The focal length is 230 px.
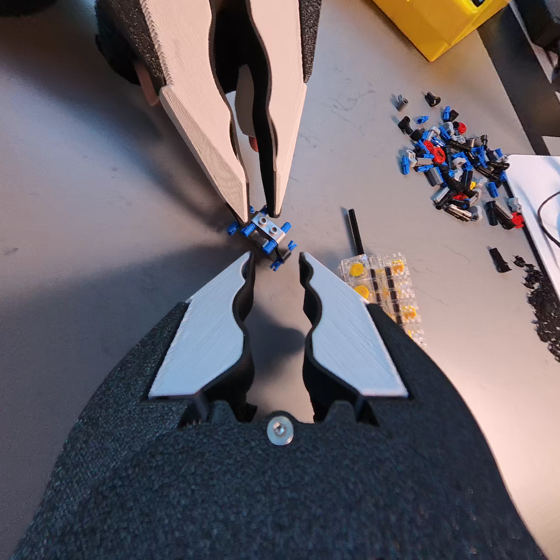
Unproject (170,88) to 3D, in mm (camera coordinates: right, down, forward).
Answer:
(-42, -73, 90)

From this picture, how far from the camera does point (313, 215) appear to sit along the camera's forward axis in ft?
0.58

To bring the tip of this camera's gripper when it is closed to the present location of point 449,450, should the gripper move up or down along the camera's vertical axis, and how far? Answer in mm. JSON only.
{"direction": "down", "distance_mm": 52}

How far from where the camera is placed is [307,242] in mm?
170

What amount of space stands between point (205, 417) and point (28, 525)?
11.2cm

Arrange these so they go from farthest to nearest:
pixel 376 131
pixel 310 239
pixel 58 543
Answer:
pixel 376 131 → pixel 310 239 → pixel 58 543

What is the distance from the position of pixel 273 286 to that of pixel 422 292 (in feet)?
0.40

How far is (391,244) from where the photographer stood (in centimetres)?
19.1

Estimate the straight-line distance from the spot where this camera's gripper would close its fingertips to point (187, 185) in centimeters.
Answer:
7.8

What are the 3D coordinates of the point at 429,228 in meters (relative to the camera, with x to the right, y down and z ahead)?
(0.131, -0.045, 0.206)

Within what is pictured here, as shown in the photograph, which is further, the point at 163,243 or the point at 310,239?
the point at 310,239

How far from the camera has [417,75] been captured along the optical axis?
0.26m

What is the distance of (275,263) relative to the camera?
151 millimetres

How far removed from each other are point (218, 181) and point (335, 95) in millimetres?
176

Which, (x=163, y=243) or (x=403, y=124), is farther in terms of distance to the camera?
(x=403, y=124)

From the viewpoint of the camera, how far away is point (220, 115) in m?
0.10

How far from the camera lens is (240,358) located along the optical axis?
0.236 feet

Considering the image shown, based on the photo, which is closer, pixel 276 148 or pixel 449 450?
pixel 449 450

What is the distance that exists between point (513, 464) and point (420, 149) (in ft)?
0.86

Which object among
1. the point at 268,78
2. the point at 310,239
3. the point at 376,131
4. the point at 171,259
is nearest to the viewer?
the point at 268,78

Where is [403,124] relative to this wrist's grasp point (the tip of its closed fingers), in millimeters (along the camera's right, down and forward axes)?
(117, -133, 70)

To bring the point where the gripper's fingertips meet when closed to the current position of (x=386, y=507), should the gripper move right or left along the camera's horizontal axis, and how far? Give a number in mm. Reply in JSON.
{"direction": "right", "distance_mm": 19}

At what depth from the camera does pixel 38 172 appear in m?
0.13

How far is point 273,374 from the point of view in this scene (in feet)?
0.47

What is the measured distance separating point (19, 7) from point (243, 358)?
26.0 centimetres

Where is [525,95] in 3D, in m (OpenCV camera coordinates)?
(0.326, -0.245, 0.312)

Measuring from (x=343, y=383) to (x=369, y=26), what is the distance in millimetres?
365
